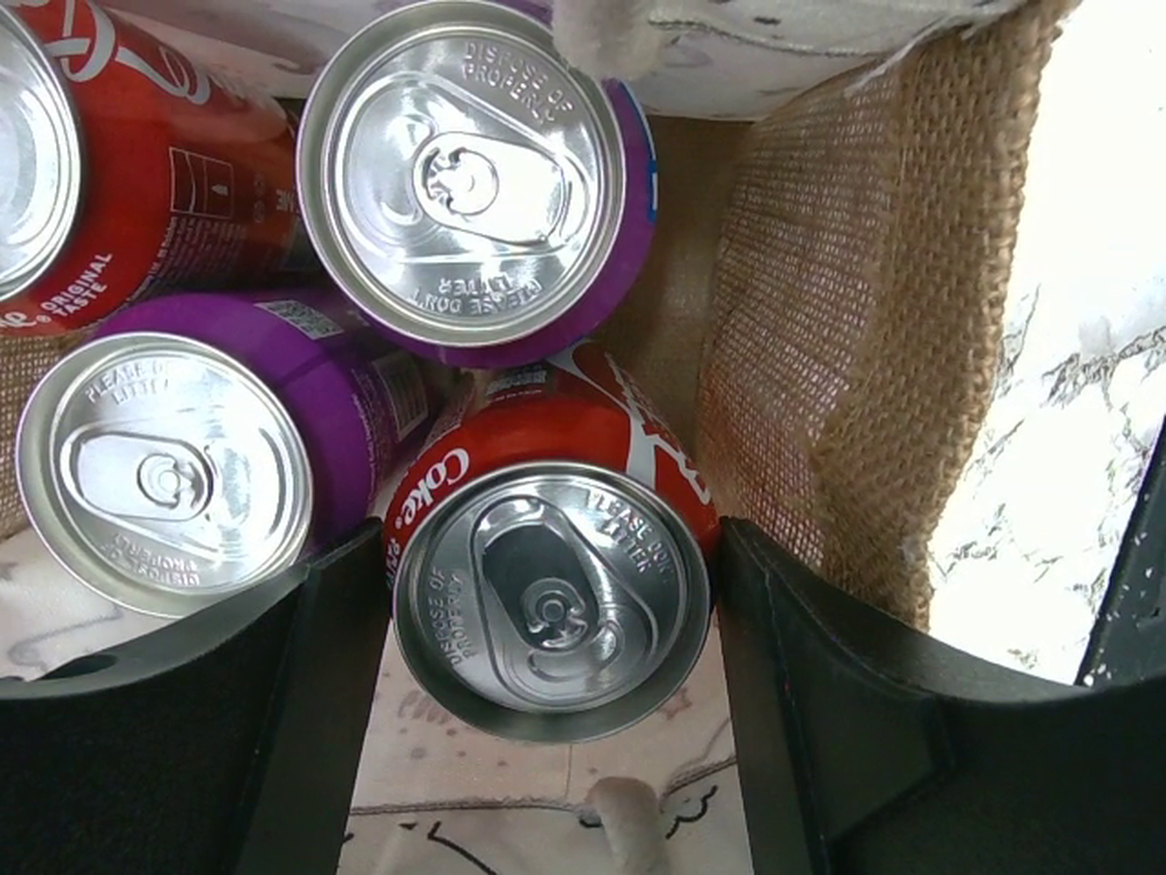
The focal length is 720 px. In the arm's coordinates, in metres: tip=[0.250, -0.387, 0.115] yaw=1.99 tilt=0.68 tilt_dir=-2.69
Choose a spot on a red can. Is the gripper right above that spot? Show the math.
Red can: at (549, 629)
Spot straight below the gripper: (555, 535)
Offset right in the image ≈ 0.002 m
Offset up in the image ≈ -0.003 m
Image right, in the arm's axes = (cos(yaw), sin(yaw)) = (cos(1.99), sin(1.99)) = (-0.407, 0.913)
Image up, in the arm's axes = (-sin(yaw), cos(yaw)) = (-0.913, -0.407)
Move = offset right × image right + offset up × image up = 0.002 × (-0.407, 0.913) + (-0.003) × (-0.913, -0.407) = (0.002, 0.003) m
Target = tip + move = (0.250, -0.387) + (0.002, 0.003) = (0.252, -0.384) m
Distance to move = √(0.002² + 0.003²) = 0.004 m
Lined up (within 0.02 m)? 0.004 < 0.02, so yes
